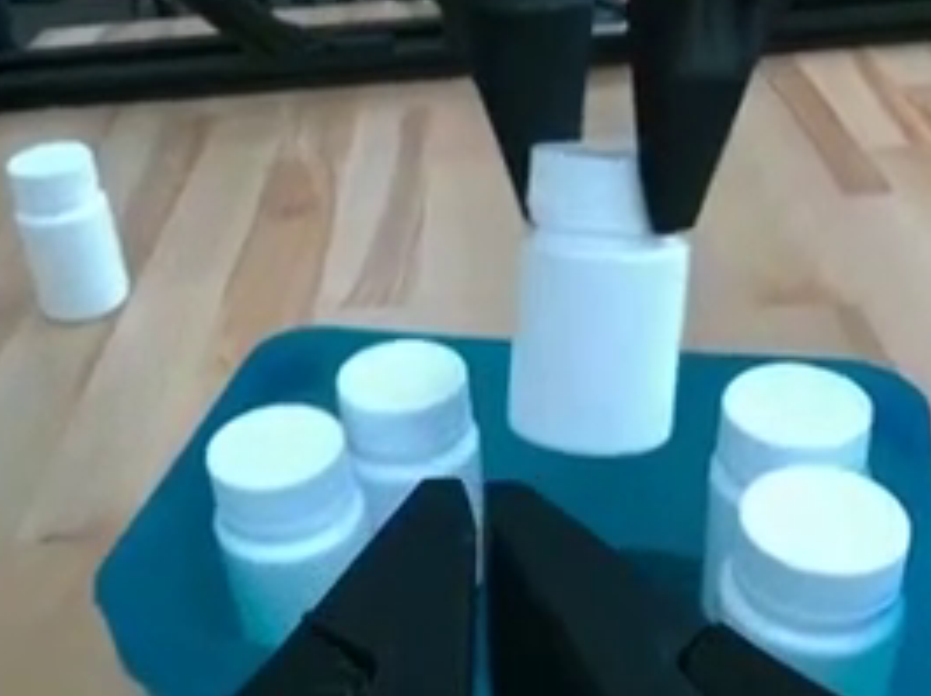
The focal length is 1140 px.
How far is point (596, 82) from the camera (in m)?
0.683
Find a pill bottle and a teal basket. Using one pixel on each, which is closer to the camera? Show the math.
Pill bottle: at (281, 480), depth ≈ 27.4 cm
Teal basket: at (631, 498), depth ≈ 34.5 cm
Depths: 27.4 < 34.5
Answer: pill bottle
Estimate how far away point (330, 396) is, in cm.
33.3
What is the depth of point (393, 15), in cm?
82.2
